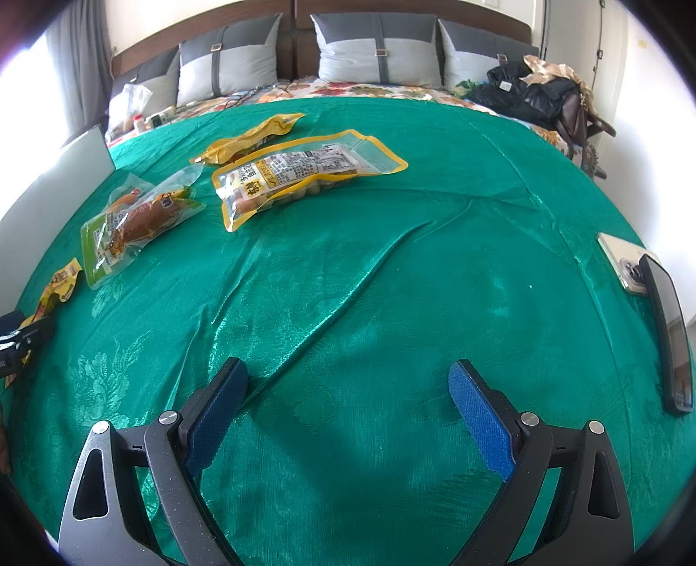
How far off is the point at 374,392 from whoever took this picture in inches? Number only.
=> 4.3
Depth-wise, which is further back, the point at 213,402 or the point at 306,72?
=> point at 306,72
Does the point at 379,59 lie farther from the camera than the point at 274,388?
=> Yes
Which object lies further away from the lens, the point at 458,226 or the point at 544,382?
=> point at 458,226
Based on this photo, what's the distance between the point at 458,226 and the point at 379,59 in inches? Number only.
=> 45.0
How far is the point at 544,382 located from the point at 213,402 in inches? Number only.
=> 6.0
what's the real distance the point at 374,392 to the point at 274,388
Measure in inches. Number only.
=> 1.7
